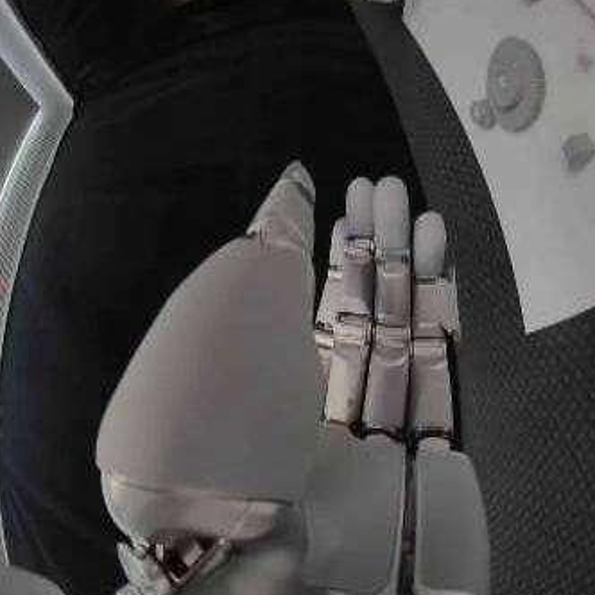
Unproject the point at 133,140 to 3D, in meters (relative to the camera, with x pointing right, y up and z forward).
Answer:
(-0.718, 0.550, 0.829)

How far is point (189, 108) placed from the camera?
824 millimetres

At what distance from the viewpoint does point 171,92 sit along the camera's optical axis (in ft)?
2.850

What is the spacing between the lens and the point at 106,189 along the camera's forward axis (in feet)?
2.497

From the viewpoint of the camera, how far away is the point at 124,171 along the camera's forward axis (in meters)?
0.783

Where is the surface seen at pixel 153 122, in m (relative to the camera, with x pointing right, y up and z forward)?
(-0.629, 0.613, 0.840)

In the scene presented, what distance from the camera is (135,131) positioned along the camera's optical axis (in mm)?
844

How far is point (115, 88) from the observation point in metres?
0.978

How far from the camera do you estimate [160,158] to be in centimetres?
77.4

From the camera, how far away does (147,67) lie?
3.206 feet

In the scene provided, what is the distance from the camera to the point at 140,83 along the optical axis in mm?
947
